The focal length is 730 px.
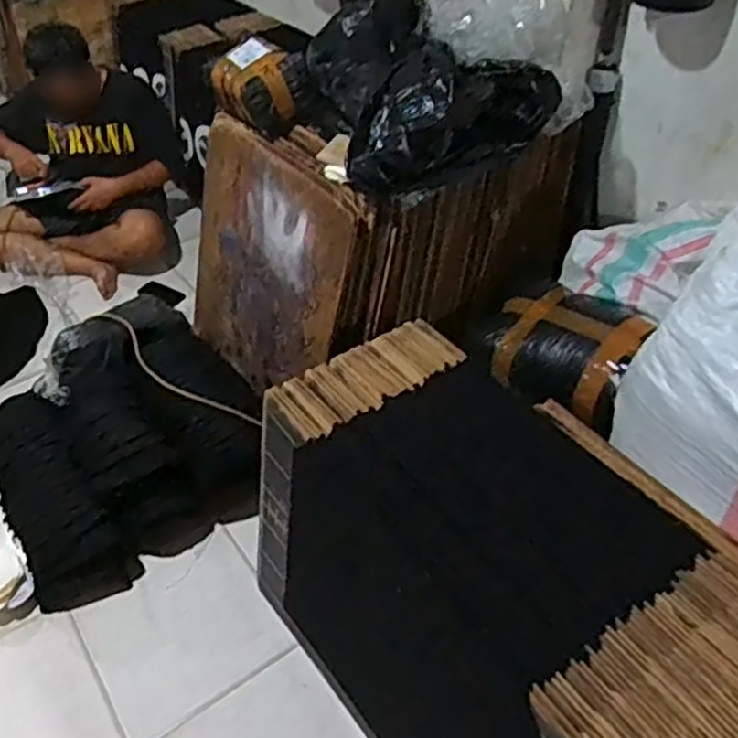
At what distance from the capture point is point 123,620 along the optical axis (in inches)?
63.75

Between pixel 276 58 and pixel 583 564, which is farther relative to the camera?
pixel 276 58

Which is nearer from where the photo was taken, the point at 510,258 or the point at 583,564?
the point at 583,564

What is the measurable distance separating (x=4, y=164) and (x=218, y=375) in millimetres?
1401

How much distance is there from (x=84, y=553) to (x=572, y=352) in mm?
1183

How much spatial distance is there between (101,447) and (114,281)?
3.461 ft

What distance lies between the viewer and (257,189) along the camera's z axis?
1.709 metres

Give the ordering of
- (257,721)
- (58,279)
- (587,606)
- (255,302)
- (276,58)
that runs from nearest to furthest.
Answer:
1. (587,606)
2. (257,721)
3. (276,58)
4. (255,302)
5. (58,279)

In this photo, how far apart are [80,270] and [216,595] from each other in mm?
1439

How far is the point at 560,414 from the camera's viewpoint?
4.112 ft

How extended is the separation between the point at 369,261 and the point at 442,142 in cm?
27.9

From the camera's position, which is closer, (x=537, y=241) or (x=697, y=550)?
(x=697, y=550)

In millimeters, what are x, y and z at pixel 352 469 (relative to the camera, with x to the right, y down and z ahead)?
(-33, 160, 1193)

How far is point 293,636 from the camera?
1.593 m

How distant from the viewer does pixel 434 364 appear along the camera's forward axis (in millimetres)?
1383

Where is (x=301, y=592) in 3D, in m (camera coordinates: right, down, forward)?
(-0.143, 0.441, 1.464)

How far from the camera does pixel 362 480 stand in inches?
46.73

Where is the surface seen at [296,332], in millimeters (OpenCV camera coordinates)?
(-177, -89, 1696)

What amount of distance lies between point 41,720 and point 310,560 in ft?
2.214

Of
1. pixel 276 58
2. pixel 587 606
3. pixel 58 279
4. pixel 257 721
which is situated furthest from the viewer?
pixel 58 279

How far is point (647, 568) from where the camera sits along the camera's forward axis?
106.7cm

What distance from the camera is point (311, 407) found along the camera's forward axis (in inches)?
50.63

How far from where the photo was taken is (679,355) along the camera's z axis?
3.567 feet
